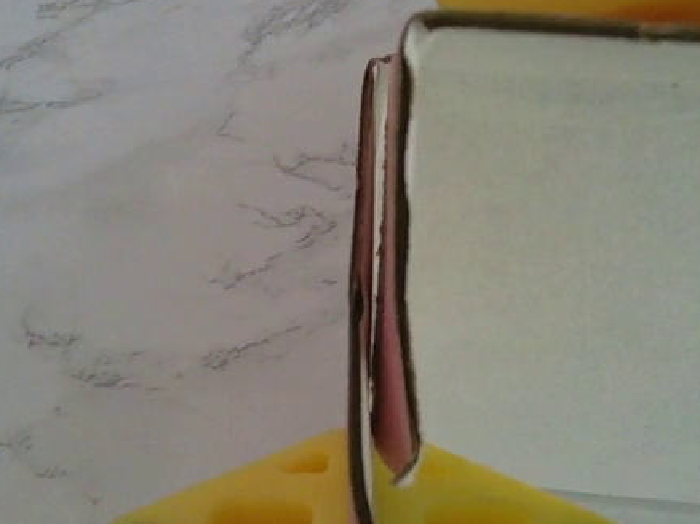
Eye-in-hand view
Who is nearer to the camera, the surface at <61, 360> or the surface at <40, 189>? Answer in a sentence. The nearer to the camera, of the surface at <61, 360> and the surface at <40, 189>, is the surface at <61, 360>.
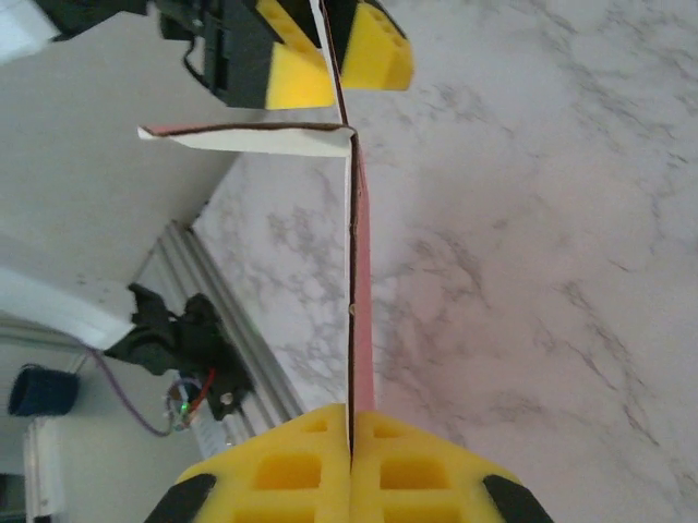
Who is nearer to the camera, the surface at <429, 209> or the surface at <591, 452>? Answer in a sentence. The nearer to the camera, of the surface at <429, 209> and the surface at <591, 452>, is the surface at <591, 452>.
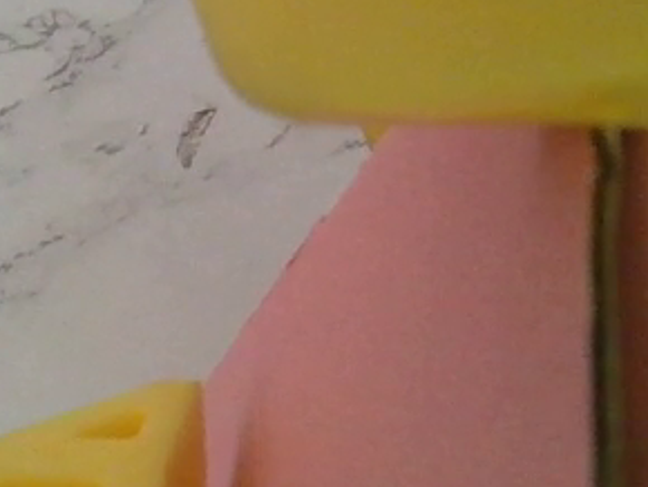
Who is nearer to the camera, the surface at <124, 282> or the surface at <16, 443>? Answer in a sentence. The nearer to the camera, of the surface at <124, 282> and the surface at <16, 443>, is the surface at <16, 443>.
